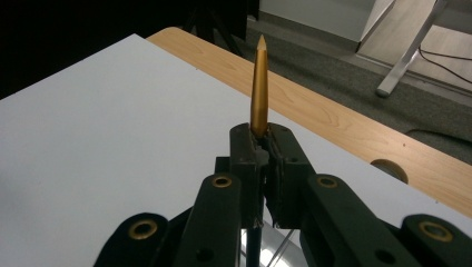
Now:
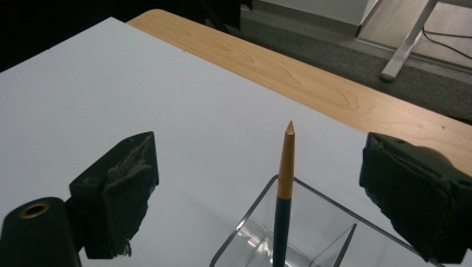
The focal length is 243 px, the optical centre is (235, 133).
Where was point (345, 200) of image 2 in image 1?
hidden
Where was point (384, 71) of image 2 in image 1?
[380, 87]
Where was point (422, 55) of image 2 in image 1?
[417, 73]
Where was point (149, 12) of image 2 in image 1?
[167, 30]
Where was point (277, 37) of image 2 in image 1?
[281, 48]
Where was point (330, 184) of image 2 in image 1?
hidden
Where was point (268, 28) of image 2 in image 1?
[273, 39]
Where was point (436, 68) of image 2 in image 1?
[430, 86]
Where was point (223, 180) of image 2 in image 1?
hidden
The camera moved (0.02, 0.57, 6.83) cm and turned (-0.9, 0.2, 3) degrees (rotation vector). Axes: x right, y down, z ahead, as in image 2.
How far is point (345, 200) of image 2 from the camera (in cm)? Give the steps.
Match in image 1: hidden, so can't triangulate
Estimated depth ≈ 22.0 cm
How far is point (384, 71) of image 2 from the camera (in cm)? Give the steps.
Match in image 1: (380, 87)
Lens distortion: small
Without the rotation = (380, 87) rotated by (0.9, -0.2, -3) degrees = (377, 76)
Shift in x = 377 − 384 = -7 px, too small to triangulate
Estimated depth ≈ 122.6 cm
